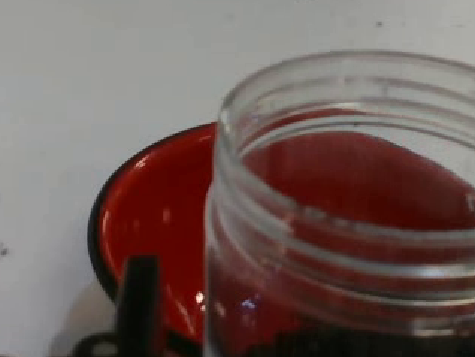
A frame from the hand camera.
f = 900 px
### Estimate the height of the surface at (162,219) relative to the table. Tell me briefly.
It's 34 mm up.

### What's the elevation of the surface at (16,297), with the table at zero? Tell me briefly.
Its height is 0 mm.

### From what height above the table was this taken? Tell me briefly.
The camera is at 258 mm.

